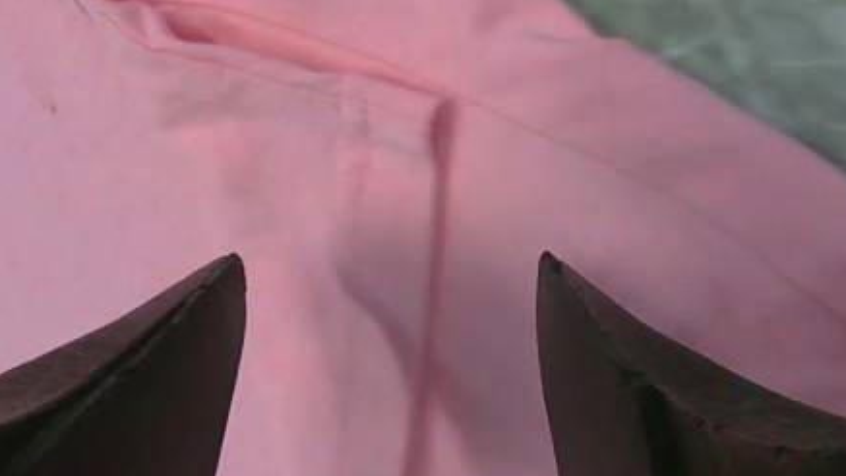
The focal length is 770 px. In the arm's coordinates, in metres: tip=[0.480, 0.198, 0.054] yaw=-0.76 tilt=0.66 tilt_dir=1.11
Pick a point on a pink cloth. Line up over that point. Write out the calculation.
Pink cloth: pixel (120, 28)
Where the gripper would land: (412, 238)
Error right in the image ~ -0.063 m
Error up in the image ~ 0.046 m
Image right, in the arm's axes = (cos(yaw), sin(yaw)) = (cos(-0.76), sin(-0.76)) = (0.725, -0.689)
Image up, in the arm's axes = (-sin(yaw), cos(yaw)) = (0.689, 0.725)
Move = error right * image right + error up * image up = -0.063 * (0.725, -0.689) + 0.046 * (0.689, 0.725) = (-0.014, 0.077) m
New position = tip + move = (0.480, 0.198) + (-0.014, 0.077) = (0.466, 0.275) m
Distance to move = sqrt((-0.014)**2 + 0.077**2) = 0.078 m
Lined up before moving (within 0.02 m)? 0.078 >= 0.02, so no
